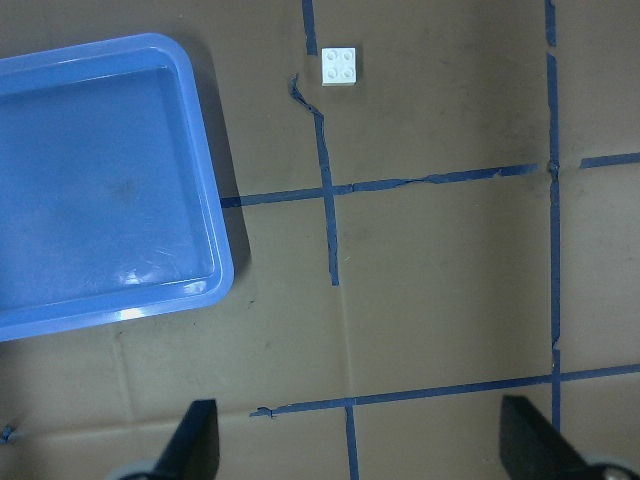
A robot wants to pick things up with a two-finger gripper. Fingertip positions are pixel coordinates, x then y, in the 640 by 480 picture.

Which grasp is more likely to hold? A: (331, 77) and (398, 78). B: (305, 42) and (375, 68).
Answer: B

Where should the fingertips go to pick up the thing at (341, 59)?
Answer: [[312, 69], [364, 68]]

